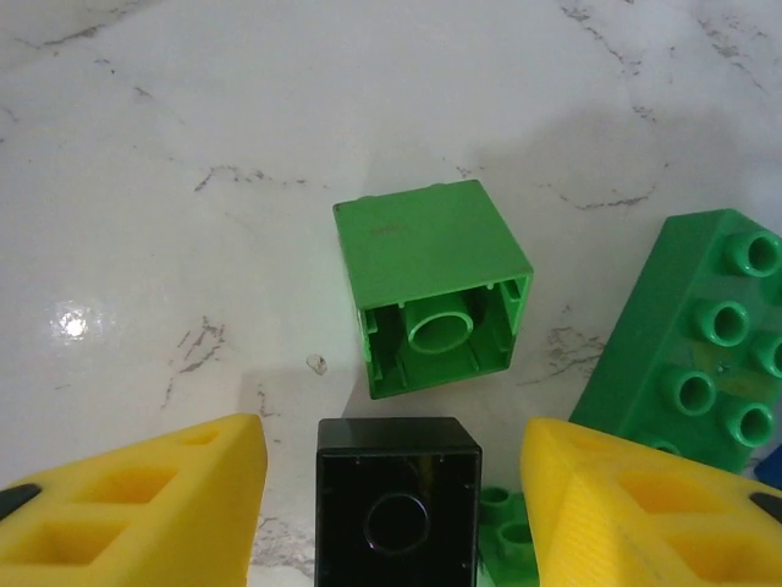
fingertip distance (the tall bright green plastic brick at [438, 269]) (millimetres) = 36
